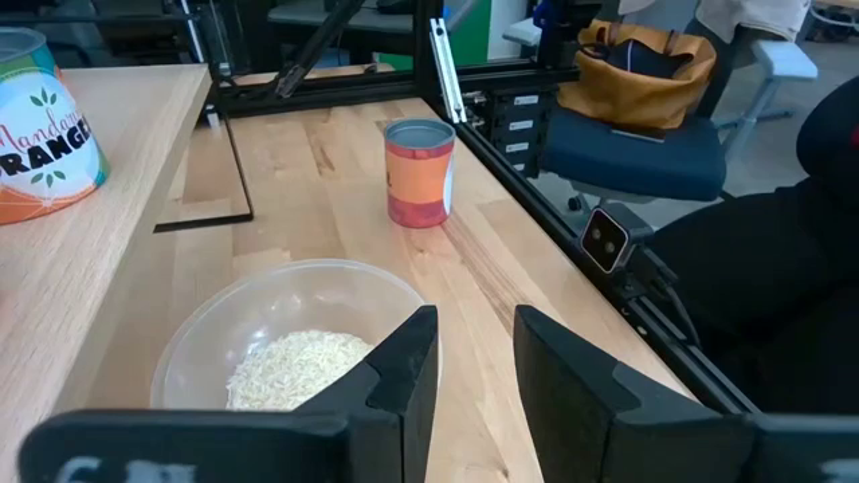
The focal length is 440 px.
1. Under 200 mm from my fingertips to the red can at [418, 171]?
No.
